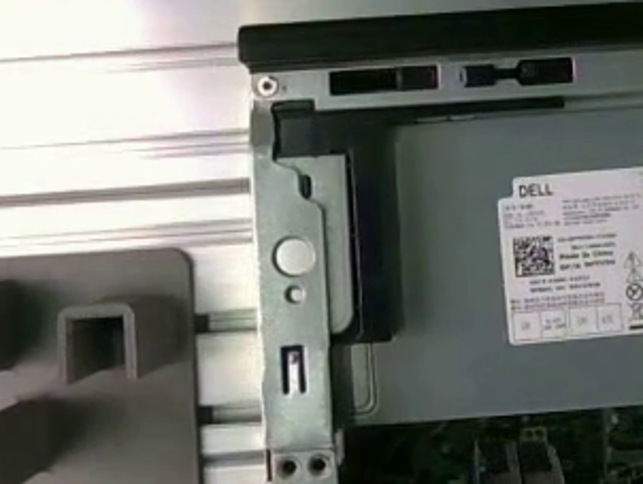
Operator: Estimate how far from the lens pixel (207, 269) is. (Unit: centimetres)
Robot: 38.9 cm
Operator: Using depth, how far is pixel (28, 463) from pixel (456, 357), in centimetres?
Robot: 23.1 cm
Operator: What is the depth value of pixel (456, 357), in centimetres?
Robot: 21.6 cm
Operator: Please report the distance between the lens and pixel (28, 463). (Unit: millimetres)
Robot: 379 mm
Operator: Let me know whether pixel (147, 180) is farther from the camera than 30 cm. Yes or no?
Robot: Yes
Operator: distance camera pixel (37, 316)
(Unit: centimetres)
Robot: 39.5 cm
